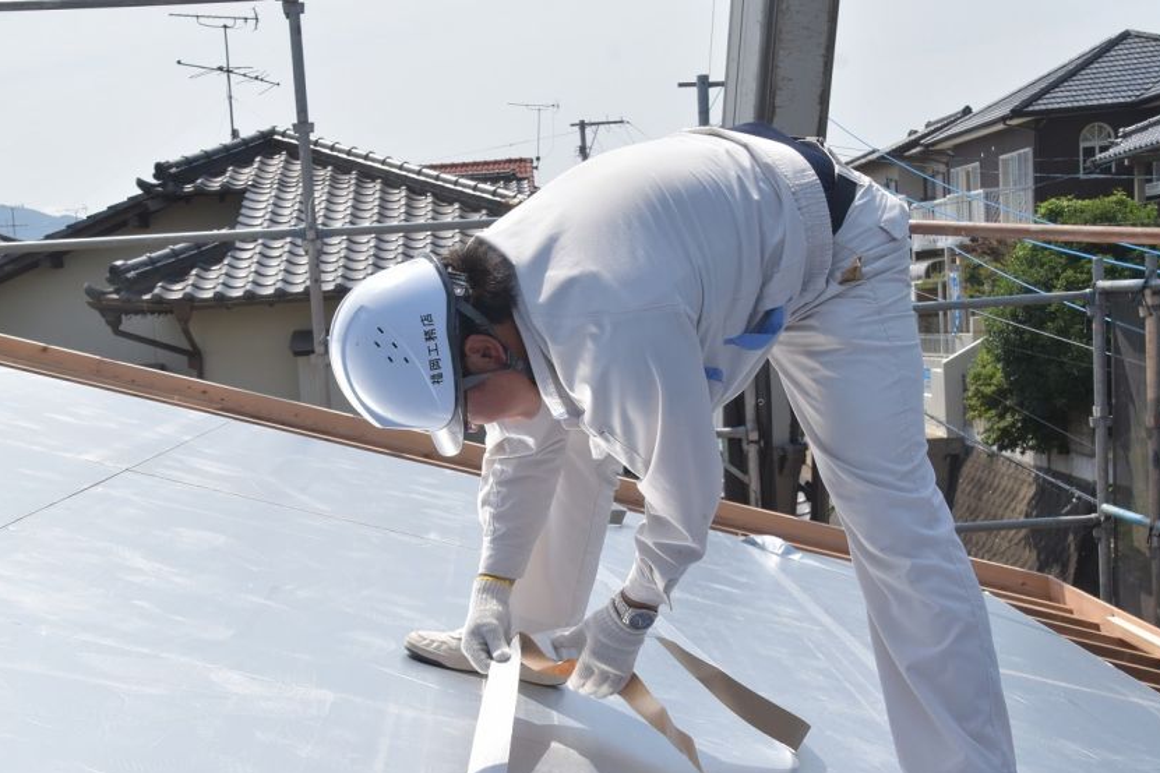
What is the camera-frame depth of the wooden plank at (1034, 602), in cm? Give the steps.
Edges: (985, 591), (1072, 612)
Real span across the line of sight: about 22.6 cm
Apparent span = sqrt((1072 - 985)^2 + (612 - 591)^2) = 89 px
Focal length: about 1220 px
Distance = focal length * real span / apparent span = 1220 * 22.6 / 89 = 309.8 cm
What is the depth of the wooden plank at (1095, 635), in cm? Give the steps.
Edges: (1036, 619), (1142, 652)
Real span across the line of sight: about 25.7 cm
Apparent span = sqrt((1142 - 1036)^2 + (652 - 619)^2) = 111 px
Distance = focal length * real span / apparent span = 1220 * 25.7 / 111 = 282.5 cm
